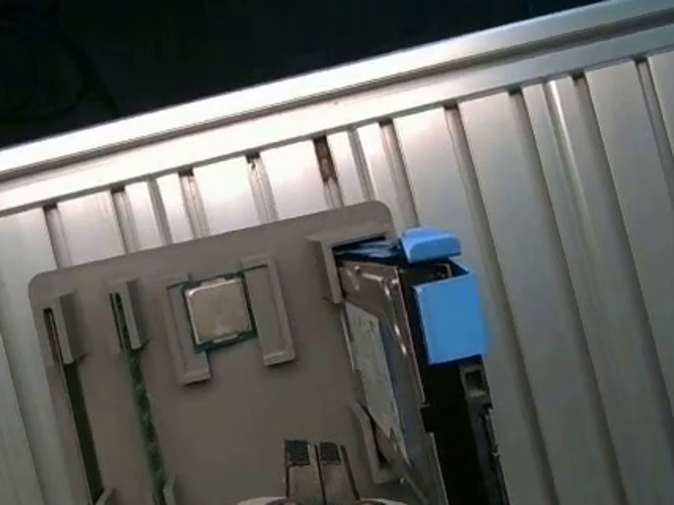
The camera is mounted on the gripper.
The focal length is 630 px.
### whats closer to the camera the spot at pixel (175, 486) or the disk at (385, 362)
The disk at (385, 362).

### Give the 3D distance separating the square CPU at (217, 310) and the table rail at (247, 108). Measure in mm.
117mm.

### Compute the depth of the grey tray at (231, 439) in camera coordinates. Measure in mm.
349mm.

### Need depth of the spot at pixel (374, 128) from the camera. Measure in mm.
367mm.

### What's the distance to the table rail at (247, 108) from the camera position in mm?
356mm.

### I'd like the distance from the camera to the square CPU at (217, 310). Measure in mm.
338mm.

